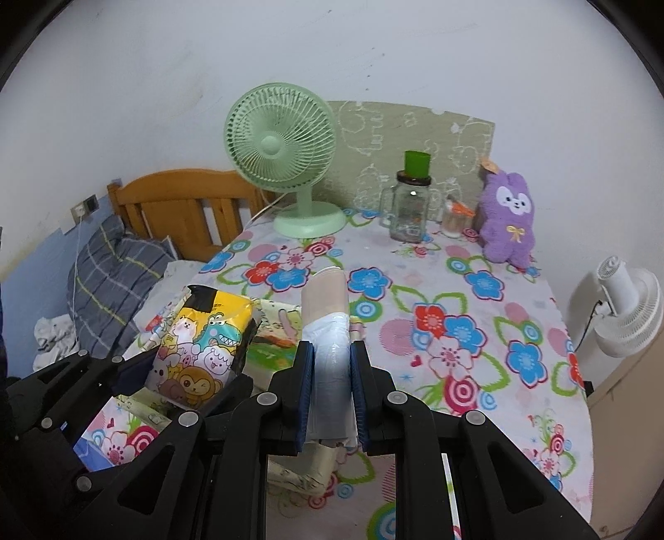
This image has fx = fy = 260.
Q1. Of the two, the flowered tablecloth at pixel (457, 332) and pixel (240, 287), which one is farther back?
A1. Pixel (240, 287).

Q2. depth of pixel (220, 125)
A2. Approx. 59.6 centimeters.

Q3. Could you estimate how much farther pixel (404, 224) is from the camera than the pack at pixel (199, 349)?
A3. Approx. 36.9 centimeters.

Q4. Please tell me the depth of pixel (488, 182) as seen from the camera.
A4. Approx. 46.9 centimeters.

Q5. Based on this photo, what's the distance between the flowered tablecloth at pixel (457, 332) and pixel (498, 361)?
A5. Approx. 7.7 centimeters.

